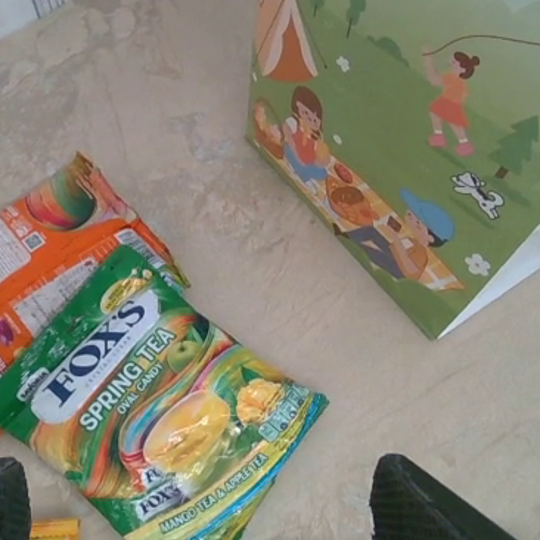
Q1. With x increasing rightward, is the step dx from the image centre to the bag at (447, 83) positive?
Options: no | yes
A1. yes

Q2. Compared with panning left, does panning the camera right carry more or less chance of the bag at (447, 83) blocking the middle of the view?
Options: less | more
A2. more

